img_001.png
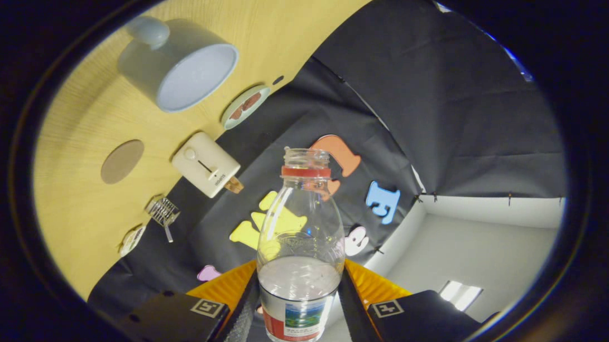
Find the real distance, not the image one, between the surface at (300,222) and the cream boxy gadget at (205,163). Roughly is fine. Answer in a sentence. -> A straight line from the surface at (300,222) to the cream boxy gadget at (205,163) would be 38 cm long.
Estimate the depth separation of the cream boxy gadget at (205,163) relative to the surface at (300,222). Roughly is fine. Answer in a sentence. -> The additional distance from the camera to the cream boxy gadget at (205,163), beyond the surface at (300,222), is 30 cm.
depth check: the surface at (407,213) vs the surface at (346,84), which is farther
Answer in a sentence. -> Checking the surface at (407,213) against the surface at (346,84), the farther from the camera turns out to be the surface at (407,213).
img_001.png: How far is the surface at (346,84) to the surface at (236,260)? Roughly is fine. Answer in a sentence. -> As the crow flies, the surface at (346,84) to the surface at (236,260) is 128 cm.
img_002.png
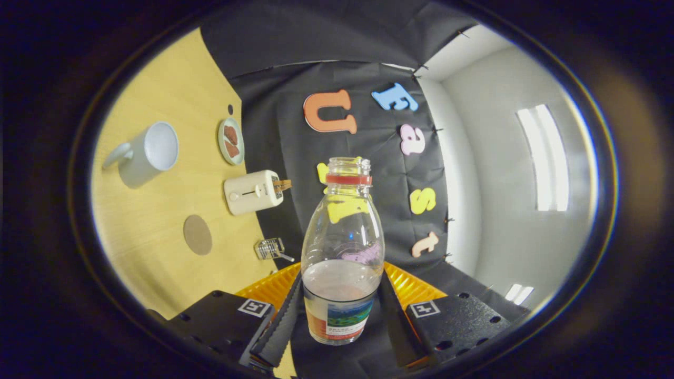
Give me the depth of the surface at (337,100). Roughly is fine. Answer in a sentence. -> The surface at (337,100) is at a depth of 90 cm.
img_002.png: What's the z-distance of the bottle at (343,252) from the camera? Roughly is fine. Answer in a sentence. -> The distance between the lens and the bottle at (343,252) is 10 cm.
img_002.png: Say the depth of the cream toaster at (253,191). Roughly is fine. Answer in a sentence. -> Relative to the camera, the cream toaster at (253,191) sits at a depth of 46 cm.
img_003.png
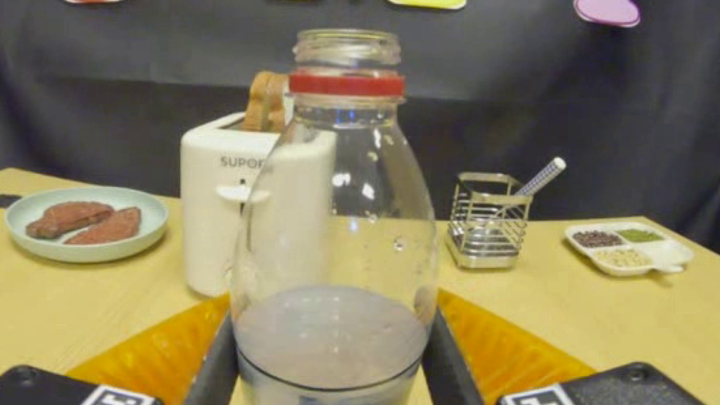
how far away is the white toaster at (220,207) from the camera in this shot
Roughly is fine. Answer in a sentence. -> The photo places the white toaster at (220,207) at a depth of 31 cm.
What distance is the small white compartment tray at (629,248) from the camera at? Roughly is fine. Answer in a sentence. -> The scene depth at the small white compartment tray at (629,248) is 46 cm.
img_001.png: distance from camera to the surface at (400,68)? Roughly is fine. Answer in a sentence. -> The photo places the surface at (400,68) at a depth of 68 cm.
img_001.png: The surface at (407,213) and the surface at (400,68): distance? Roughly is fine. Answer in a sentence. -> From the surface at (407,213) to the surface at (400,68) it is 128 cm.
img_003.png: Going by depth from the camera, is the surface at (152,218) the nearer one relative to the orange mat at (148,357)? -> no
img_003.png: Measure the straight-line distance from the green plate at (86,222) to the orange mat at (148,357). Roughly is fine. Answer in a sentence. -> The distance of the green plate at (86,222) from the orange mat at (148,357) is about 43 cm.
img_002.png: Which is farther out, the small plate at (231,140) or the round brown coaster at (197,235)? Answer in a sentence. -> Depth comparison of the small plate at (231,140) and the round brown coaster at (197,235): the farther is the small plate.
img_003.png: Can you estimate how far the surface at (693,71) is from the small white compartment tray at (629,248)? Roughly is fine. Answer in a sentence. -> The Euclidean distance from the small white compartment tray at (629,248) to the surface at (693,71) measures 56 cm.
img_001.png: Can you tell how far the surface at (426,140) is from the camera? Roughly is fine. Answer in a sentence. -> Measured from the camera, the surface at (426,140) is 97 cm away.
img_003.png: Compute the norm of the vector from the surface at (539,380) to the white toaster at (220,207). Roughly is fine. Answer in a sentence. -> As the crow flies, the surface at (539,380) to the white toaster at (220,207) is 27 cm.
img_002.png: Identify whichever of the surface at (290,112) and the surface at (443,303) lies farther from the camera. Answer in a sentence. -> Looking at the surface at (290,112) and the surface at (443,303), the one further back is the surface at (290,112).
